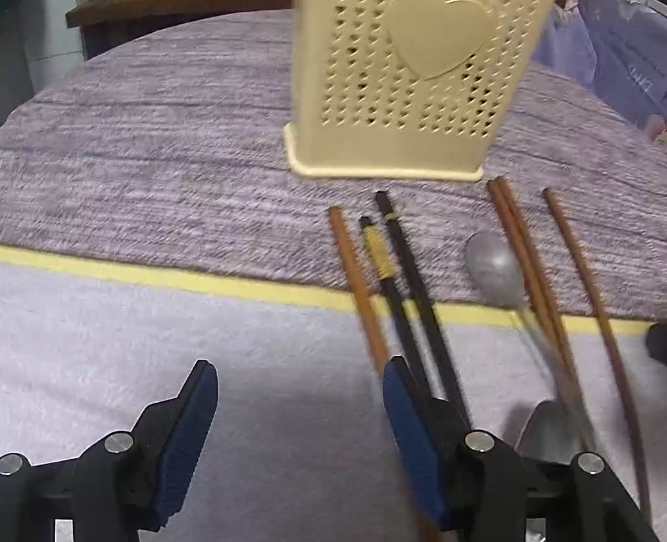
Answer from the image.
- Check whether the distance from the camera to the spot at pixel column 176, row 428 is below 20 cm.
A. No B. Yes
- B
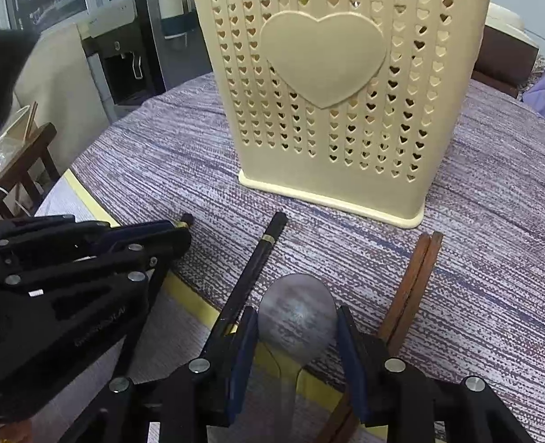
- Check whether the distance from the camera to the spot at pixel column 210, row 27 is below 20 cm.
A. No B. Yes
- B
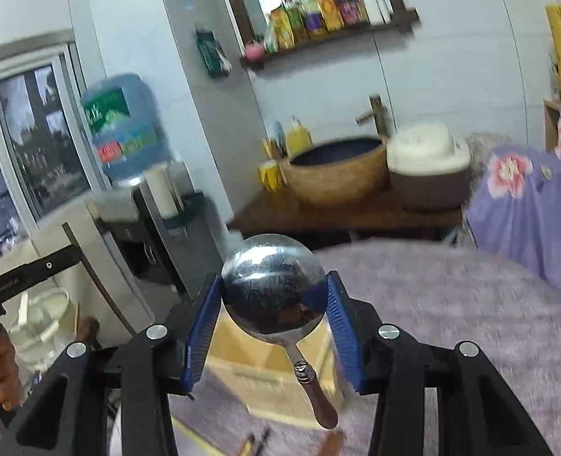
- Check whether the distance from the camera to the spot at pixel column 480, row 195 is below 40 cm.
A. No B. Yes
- A
